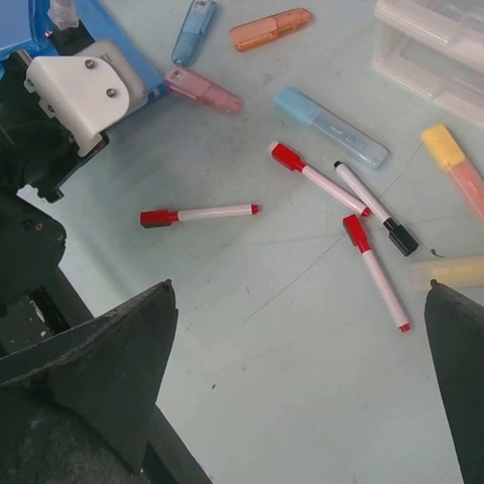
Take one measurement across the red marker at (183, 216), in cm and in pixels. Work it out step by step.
True size ≈ 10.6 cm
Edge pixels: (140, 220), (259, 210)
Size in the image = √((259 − 140)² + (220 − 210)²) = 119 px
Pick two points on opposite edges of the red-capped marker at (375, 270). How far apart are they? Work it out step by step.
True size ≈ 10.4 cm
Edge pixels: (349, 217), (406, 332)
Size in the image = √((406 − 349)² + (332 − 217)²) = 128 px
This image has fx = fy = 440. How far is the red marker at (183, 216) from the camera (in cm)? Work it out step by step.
Depth = focal length × true size / size in the image = 440 × 10.6 / 119 = 39.2 cm
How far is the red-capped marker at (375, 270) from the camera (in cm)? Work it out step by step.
Depth = focal length × true size / size in the image = 440 × 10.4 / 128 = 35.8 cm
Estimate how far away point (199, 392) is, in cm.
34.5
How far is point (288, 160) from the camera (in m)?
0.392
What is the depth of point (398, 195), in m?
0.383
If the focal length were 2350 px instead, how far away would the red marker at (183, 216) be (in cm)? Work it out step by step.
Depth = focal length × true size / size in the image = 2350 × 10.6 / 119 = 209.3 cm
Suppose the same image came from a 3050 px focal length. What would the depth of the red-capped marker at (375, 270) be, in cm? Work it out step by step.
Depth = focal length × true size / size in the image = 3050 × 10.4 / 128 = 247.8 cm
